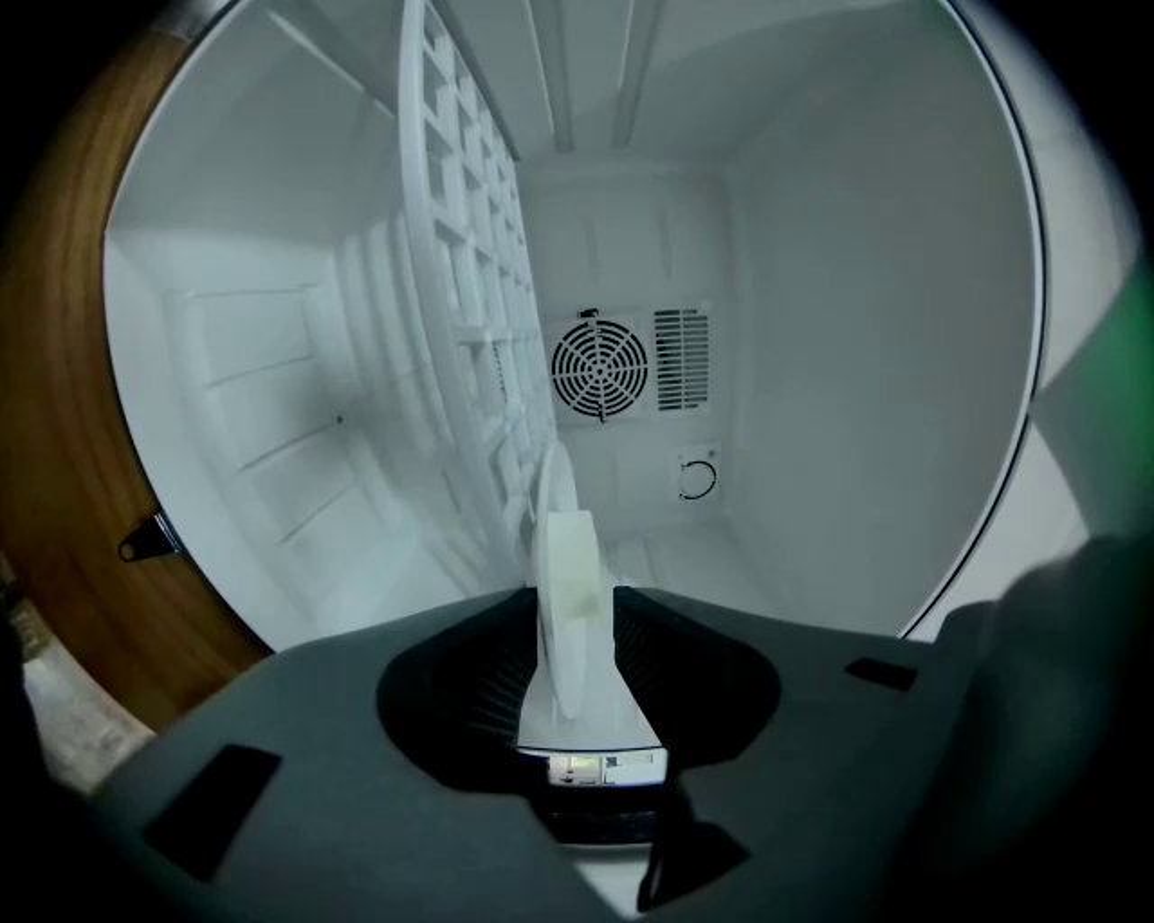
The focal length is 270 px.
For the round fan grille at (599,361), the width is 8.8 centimeters.
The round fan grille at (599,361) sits 23.3 centimeters from the camera.
